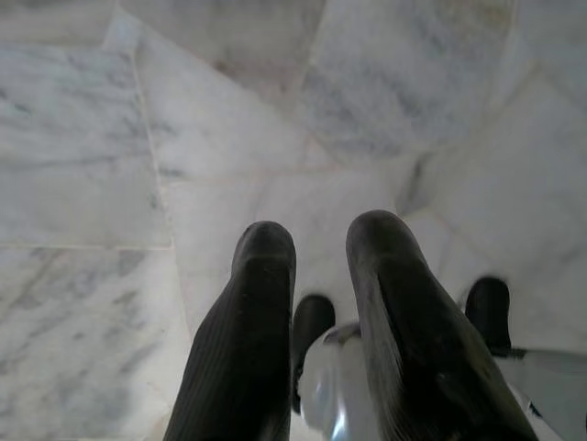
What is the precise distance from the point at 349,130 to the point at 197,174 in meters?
0.268

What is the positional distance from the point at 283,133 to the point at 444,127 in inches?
11.01

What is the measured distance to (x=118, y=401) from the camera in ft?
2.046

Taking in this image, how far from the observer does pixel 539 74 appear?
2.158ft

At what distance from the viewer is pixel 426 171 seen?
2.111 ft

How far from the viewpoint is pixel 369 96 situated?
63.4 centimetres

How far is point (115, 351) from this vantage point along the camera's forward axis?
2.042 feet

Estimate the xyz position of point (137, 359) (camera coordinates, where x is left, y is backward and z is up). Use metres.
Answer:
(0.271, -0.624, -0.239)

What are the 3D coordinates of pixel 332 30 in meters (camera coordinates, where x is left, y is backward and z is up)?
(-0.060, -0.626, 0.318)

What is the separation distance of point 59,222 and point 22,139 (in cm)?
14.9

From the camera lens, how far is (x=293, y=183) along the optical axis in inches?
24.83

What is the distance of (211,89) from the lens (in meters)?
0.619

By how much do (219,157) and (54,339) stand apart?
412 mm

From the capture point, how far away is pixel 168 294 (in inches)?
24.61

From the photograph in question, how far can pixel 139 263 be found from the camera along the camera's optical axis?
62.2 centimetres

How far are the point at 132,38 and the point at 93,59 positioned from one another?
7.4cm

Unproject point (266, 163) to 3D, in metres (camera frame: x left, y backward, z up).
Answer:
(0.052, -0.627, 0.092)

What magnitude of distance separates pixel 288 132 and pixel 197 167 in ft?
0.537
